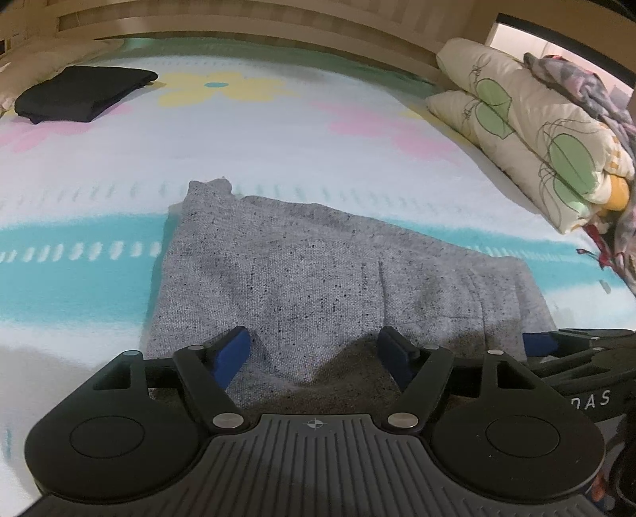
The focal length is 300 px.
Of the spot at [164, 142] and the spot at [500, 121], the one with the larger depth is the spot at [500, 121].
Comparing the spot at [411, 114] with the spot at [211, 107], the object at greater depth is the spot at [411, 114].
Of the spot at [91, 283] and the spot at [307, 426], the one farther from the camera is the spot at [91, 283].
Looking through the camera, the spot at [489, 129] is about 56.1 centimeters away.
